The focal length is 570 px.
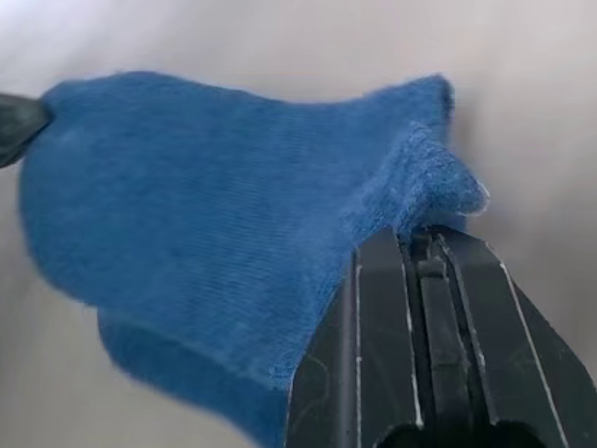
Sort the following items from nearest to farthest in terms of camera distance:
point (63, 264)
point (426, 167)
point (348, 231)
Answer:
point (426, 167) < point (348, 231) < point (63, 264)

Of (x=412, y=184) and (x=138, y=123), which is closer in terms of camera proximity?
(x=412, y=184)

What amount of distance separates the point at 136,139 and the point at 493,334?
0.147m

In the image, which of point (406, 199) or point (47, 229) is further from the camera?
point (47, 229)

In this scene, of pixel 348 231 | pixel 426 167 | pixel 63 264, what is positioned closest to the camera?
pixel 426 167

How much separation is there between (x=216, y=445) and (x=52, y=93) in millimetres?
137

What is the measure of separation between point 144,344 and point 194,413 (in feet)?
0.102

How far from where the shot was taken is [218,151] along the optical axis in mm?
179

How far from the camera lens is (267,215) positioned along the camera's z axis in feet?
0.535

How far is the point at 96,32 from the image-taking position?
0.346 metres

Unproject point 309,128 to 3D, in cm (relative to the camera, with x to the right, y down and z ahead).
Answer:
(0.3, -2.9, 17.2)

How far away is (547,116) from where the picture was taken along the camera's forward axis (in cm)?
16.3

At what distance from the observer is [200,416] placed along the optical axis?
0.185m

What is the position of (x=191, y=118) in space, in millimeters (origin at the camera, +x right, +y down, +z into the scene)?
(-34, -34, 186)

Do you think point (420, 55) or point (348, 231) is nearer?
point (348, 231)

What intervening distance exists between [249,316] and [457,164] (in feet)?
0.243

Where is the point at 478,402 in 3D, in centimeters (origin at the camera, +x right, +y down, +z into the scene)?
(1.9, 1.8, 5.8)

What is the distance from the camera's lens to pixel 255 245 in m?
0.160

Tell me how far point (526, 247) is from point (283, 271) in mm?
65

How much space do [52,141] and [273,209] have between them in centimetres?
8.9

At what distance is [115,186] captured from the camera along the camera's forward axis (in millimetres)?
181

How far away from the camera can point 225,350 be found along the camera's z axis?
151 millimetres

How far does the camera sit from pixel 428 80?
0.165 m
